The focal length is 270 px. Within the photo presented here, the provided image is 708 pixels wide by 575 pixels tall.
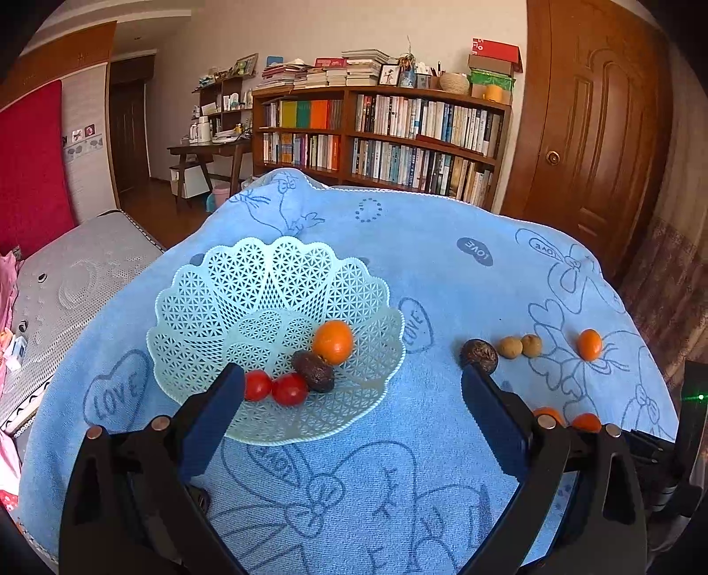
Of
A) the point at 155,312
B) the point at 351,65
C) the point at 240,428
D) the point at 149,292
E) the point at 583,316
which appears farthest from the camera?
the point at 351,65

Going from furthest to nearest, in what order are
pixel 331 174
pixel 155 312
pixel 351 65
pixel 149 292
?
pixel 331 174
pixel 351 65
pixel 149 292
pixel 155 312

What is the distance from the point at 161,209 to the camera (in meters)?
2.457

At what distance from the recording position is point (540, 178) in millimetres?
1024

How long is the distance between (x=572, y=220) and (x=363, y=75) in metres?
1.277

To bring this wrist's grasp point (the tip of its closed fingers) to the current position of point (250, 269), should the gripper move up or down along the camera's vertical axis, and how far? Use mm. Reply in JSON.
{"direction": "up", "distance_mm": 57}

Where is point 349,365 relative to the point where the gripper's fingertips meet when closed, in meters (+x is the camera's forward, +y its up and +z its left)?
(0.105, -0.032, 0.001)

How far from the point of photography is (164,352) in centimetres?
17.4

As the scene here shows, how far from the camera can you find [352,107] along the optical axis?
122.0 centimetres

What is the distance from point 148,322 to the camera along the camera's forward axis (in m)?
0.187

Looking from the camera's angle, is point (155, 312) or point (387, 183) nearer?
point (155, 312)

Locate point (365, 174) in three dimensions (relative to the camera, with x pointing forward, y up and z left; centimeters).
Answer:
(141.6, 63.9, -7.8)

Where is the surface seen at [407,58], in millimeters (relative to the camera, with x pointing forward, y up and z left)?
(943, 1120, -272)

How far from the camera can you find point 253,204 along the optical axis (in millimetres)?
359

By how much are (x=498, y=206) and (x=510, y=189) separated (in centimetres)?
11.6

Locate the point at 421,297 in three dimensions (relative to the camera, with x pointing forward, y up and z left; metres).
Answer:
(0.322, -0.010, -0.085)

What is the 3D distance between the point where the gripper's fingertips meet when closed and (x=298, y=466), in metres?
0.106

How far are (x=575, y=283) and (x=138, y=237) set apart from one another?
1798mm

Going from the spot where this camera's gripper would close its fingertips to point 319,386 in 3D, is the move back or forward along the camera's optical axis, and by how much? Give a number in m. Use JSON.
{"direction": "forward", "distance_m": 0.072}

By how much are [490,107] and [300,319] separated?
1.157 metres

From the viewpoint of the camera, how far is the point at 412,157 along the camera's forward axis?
122.5 cm

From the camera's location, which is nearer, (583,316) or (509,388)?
(509,388)

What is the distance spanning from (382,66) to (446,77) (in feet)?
1.186

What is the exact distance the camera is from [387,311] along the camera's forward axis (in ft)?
0.801

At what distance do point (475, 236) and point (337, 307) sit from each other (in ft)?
1.070

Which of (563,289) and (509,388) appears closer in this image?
(509,388)

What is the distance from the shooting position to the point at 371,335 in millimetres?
245
